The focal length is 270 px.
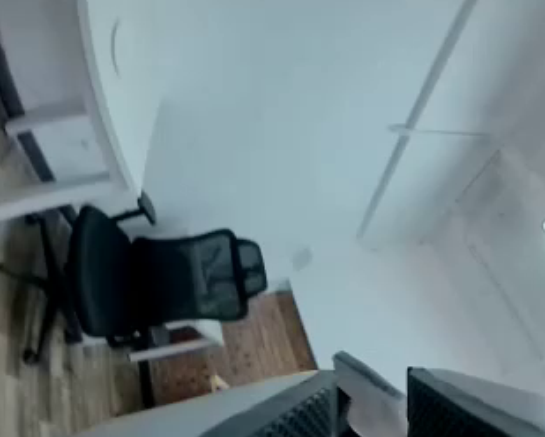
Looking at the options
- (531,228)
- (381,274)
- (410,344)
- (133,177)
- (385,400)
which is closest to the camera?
(385,400)

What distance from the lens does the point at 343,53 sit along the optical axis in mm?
1181

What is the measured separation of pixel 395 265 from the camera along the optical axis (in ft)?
8.218

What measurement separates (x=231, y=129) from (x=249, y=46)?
434mm

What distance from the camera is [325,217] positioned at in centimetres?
215.6

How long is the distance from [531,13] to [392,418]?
206.1cm

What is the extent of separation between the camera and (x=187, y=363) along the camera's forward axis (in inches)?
82.41

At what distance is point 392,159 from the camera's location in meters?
1.756

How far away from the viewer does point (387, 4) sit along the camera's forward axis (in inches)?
38.88

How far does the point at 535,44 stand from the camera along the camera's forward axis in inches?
39.17

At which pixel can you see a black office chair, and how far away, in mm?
[149,284], 1430 mm

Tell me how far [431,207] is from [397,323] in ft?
3.918

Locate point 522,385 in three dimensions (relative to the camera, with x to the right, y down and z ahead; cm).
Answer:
(228.1, 169.1, 151.1)

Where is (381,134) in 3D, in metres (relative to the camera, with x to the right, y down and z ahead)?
(0.676, -0.563, 1.595)

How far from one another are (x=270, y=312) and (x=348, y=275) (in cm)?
79.4

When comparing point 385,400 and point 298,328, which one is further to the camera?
point 298,328

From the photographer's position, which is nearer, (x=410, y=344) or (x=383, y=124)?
(x=383, y=124)

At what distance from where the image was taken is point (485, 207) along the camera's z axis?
1.965m
